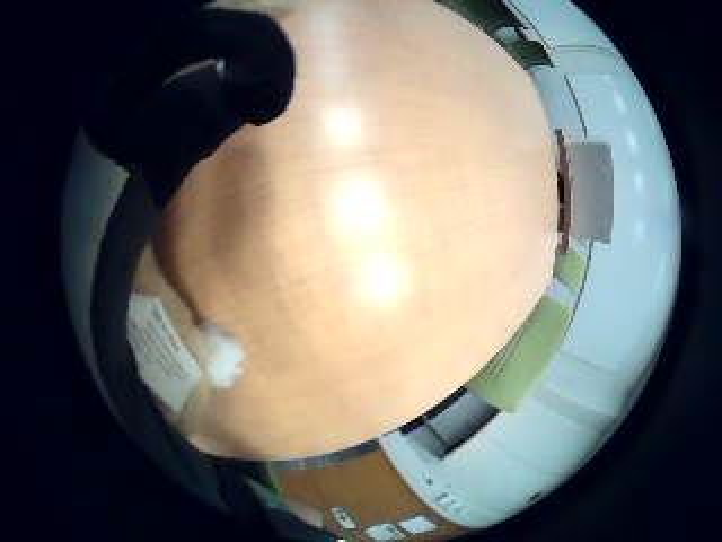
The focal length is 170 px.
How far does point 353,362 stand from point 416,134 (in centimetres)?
11.0

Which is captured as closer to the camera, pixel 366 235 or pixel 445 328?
pixel 366 235

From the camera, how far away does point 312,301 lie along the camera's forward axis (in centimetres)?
6.2

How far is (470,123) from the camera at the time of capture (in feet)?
0.242

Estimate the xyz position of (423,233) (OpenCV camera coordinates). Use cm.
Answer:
(2.6, -1.2, 7.5)

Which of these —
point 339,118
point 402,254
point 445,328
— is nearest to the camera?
point 339,118

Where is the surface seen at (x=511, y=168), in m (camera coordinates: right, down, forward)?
(0.117, -0.075, 0.098)

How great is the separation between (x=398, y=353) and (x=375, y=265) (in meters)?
0.054

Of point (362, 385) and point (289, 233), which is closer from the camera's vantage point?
point (289, 233)

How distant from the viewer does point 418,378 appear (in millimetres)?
101

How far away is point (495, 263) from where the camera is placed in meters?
0.107

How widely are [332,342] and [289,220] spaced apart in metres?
0.052

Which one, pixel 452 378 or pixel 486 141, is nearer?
pixel 486 141

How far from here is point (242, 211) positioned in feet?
0.152

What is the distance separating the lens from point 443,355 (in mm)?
106

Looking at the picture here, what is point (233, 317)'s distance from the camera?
50 mm

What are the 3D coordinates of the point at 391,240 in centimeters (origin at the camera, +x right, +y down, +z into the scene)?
(1.0, -0.8, 6.9)

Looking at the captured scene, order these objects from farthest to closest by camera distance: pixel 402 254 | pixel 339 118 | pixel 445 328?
1. pixel 445 328
2. pixel 402 254
3. pixel 339 118

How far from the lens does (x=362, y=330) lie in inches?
2.88

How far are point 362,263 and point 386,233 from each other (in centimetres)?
1.6

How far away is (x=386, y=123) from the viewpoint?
0.057 metres

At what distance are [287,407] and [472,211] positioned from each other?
151 millimetres

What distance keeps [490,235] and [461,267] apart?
3.5 cm
